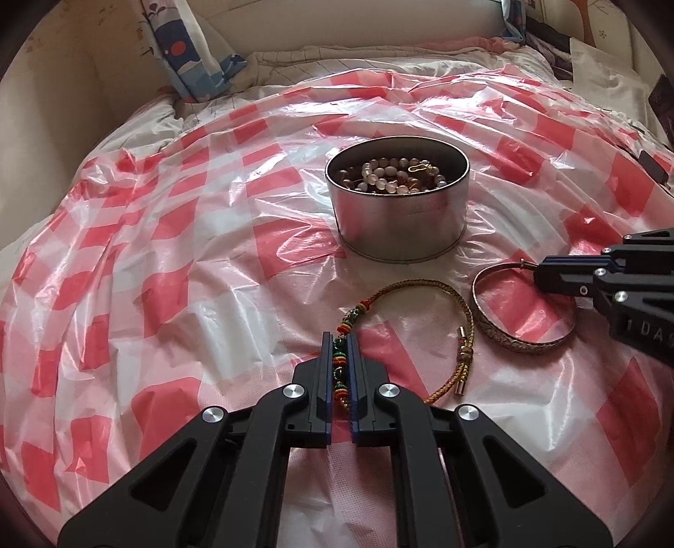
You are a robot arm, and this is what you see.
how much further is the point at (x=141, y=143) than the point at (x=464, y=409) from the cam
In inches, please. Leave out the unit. 14.7
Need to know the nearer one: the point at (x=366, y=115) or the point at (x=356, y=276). point at (x=356, y=276)
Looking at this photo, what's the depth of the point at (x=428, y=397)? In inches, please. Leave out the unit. 3.9
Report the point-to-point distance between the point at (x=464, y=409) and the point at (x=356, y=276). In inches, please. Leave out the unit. 3.9
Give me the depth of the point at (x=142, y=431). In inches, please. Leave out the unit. 3.9
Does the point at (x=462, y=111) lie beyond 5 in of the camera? yep
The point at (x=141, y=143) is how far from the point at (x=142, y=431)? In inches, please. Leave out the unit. 25.2
